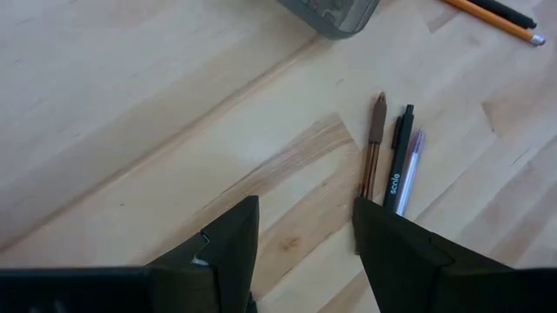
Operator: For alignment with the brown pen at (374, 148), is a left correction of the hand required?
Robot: nope
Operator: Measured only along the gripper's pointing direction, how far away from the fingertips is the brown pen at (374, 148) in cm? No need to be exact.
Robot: 14 centimeters
